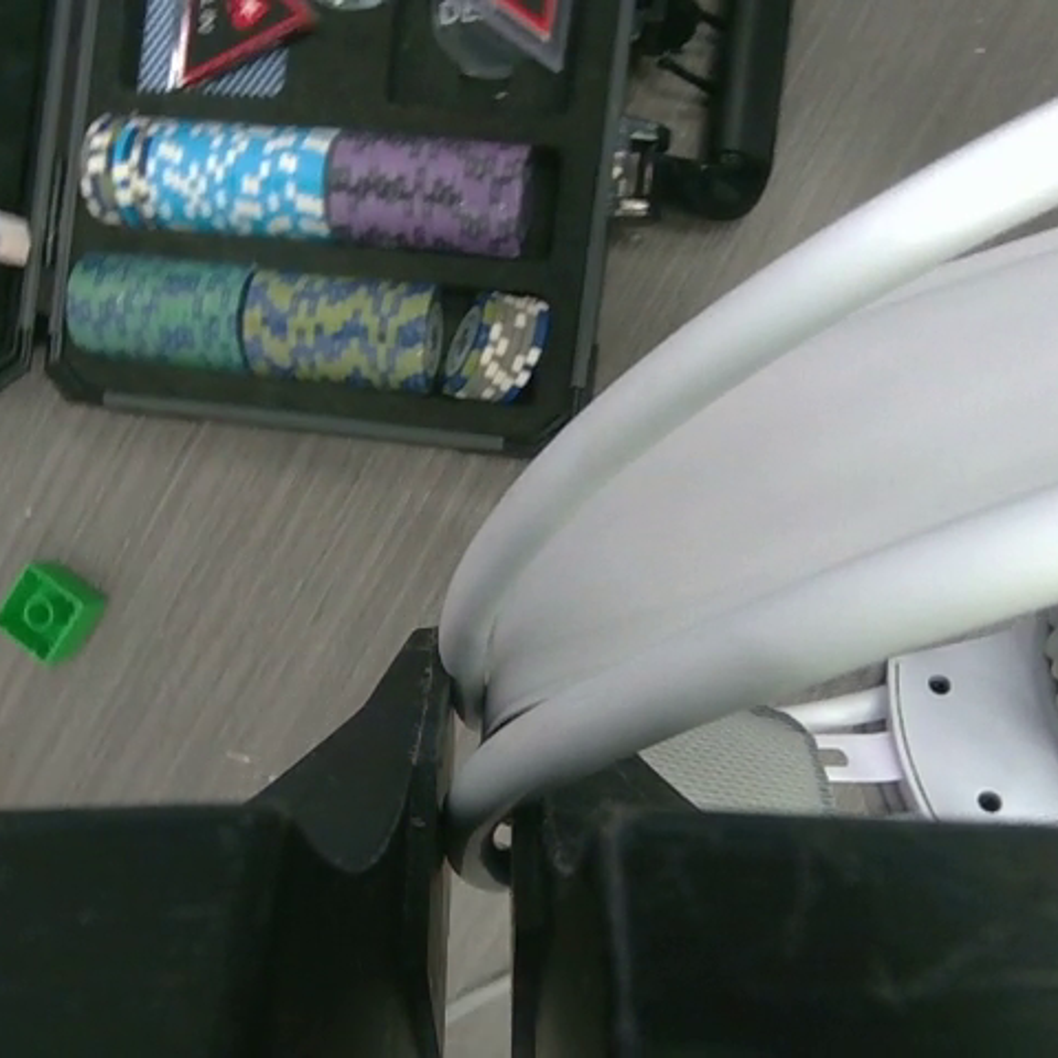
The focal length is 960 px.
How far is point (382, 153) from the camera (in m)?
0.33
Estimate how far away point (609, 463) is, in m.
0.09
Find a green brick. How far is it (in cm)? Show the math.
Pixel: (47, 611)
Edges: (27, 651), (74, 571)
Size in pixels = √((74 - 27)² + (651 - 571)²) = 93 px
Real size ≈ 3.9 cm
Depth = focal length × real size / size in pixels = 960 × 3.9 / 93 = 40.3 cm
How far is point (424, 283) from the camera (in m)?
0.34
